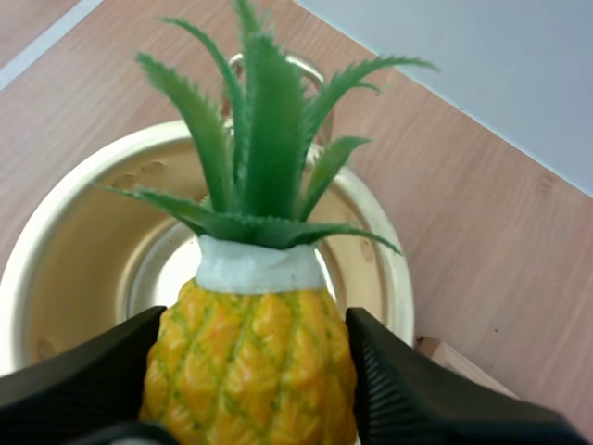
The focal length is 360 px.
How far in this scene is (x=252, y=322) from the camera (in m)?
0.084

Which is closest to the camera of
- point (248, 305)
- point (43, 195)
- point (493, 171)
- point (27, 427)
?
point (27, 427)

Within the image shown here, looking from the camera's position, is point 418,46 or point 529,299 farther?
point 418,46

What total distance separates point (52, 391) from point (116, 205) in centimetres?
11.7

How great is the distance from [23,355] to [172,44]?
216 millimetres

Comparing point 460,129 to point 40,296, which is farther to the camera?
point 460,129

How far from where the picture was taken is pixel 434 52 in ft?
0.872

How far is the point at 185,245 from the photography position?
0.708 ft

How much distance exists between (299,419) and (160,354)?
37mm

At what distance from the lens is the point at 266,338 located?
0.082 meters

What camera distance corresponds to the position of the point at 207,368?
0.080 m

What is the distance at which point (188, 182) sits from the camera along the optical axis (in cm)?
16.9

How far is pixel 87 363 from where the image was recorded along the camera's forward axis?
78 millimetres

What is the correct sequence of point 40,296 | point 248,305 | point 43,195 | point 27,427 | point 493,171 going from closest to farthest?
1. point 27,427
2. point 248,305
3. point 40,296
4. point 43,195
5. point 493,171

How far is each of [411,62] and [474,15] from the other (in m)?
0.074

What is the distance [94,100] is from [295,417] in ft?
0.815

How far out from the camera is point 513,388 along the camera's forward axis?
0.214 meters

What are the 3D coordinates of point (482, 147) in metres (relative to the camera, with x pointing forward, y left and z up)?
(0.252, -0.129, 0.054)

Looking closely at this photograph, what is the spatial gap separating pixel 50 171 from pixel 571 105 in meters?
0.365

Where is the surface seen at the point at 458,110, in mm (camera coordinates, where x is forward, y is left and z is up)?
(258, -114, 82)

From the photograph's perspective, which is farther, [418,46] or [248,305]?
[418,46]

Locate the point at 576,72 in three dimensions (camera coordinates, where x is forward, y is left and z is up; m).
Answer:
(0.272, -0.211, 0.116)

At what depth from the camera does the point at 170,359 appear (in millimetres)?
85
